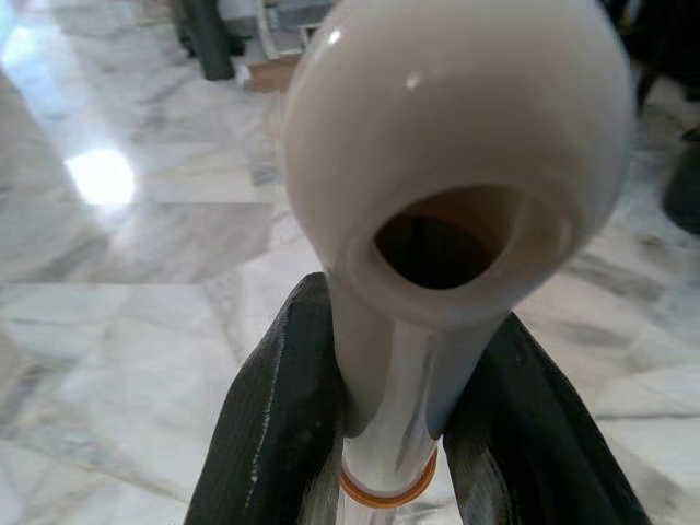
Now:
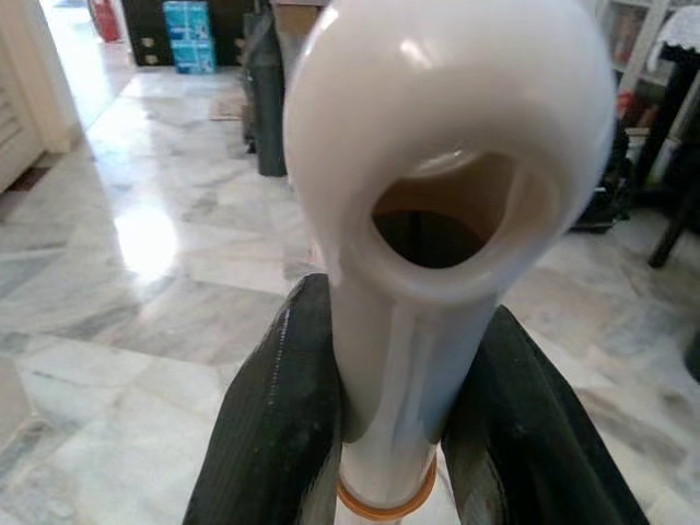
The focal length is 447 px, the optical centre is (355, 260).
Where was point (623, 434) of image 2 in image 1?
[605, 282]
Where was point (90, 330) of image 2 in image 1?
[62, 270]
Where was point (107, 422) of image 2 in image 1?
[103, 354]
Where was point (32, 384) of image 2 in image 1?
[16, 332]
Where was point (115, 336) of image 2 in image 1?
[90, 271]
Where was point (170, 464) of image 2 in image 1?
[174, 381]
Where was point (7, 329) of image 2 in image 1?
out of view
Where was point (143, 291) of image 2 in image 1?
[108, 222]
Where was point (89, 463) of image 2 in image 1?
[94, 393]
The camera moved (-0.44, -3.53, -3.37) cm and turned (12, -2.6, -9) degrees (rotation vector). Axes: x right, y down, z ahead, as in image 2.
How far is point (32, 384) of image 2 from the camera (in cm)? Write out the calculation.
In image 1: (16, 332)
Lens distortion: small
With the camera's turn undone = (16, 332) rotated by (-12, 2.6, 9) degrees = (19, 374)
Shift in x = 19 - 32 = -13 px
Pixels from centre = 19 - 355 = -336 px
Depth = (focal length × move right - pixels from centre × move ahead) / shift = (447 × (-0.44) - (-336) × (-3.37)) / (-13) = (-196.68 - 1132.32) / (-13) = -1329 / (-13) = 102.2 cm
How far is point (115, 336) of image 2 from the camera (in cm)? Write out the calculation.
In image 1: (90, 271)
Lens distortion: small
With the camera's turn undone = (90, 271) rotated by (-12, 2.6, 9) degrees = (107, 324)
Shift in y = 324 - 336 = -12 px
Pixels from centre = 324 - 260 = 64 px
Depth = (focal length × move down - pixels from centre × move ahead) / shift = (447 × (-3.53) - 64 × (-3.37)) / (-12) = (-1577.91 - (-215.68)) / (-12) = -1362.23 / (-12) = 113.5 cm
